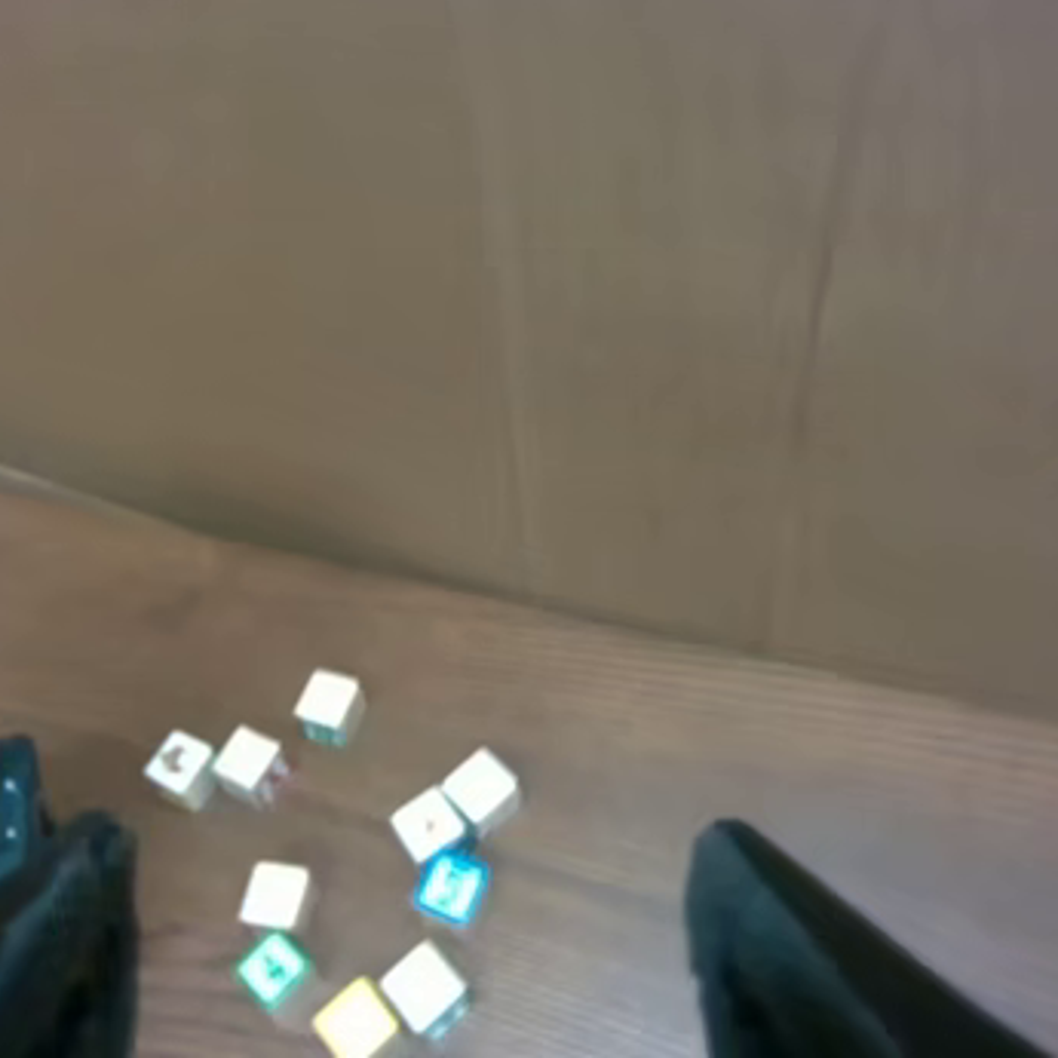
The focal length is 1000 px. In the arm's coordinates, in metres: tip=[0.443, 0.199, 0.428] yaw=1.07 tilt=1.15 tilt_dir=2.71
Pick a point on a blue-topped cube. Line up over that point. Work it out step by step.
Blue-topped cube: at (455, 878)
Spot straight below the gripper: below the picture
Error right in the picture ≈ -0.054 m
Error up in the picture ≈ 0.151 m
Picture right, in the arm's axes = (cos(yaw), sin(yaw)) = (cos(1.07), sin(1.07)) = (0.480, 0.877)
Picture up, in the arm's axes = (-sin(yaw), cos(yaw)) = (-0.877, 0.480)
Move = error right × picture right + error up × picture up = -0.054 × (0.480, 0.877) + 0.151 × (-0.877, 0.480) = (-0.158, 0.025) m
Goal = tip + move = (0.443, 0.199) + (-0.158, 0.025) = (0.285, 0.224) m
Distance to move = √((-0.158)² + 0.025²) = 0.160 m
Already lined up (within 0.02 m)? 0.160 ≥ 0.02, so no
